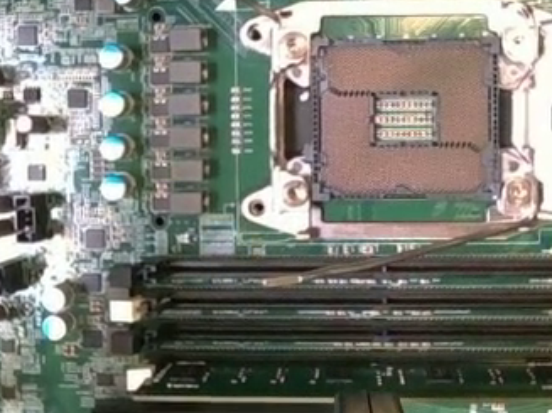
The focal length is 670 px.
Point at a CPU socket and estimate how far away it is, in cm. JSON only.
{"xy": [392, 118], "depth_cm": 21.2}
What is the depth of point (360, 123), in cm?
21.2
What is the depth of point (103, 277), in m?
0.220
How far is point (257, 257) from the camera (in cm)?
21.5
